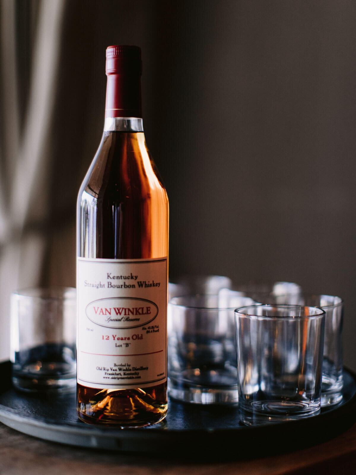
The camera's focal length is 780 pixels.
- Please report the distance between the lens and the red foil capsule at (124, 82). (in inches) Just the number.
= 25.0
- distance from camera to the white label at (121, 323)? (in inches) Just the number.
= 24.7
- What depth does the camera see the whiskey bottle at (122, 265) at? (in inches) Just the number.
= 24.8
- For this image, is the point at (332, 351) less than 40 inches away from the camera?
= yep
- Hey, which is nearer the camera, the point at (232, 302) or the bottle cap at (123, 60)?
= bottle cap at (123, 60)
